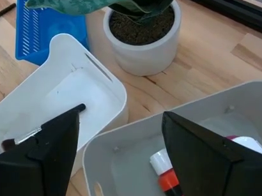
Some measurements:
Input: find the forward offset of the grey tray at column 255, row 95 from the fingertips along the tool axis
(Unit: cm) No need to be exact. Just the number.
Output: 9
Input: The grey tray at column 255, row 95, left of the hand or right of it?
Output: right
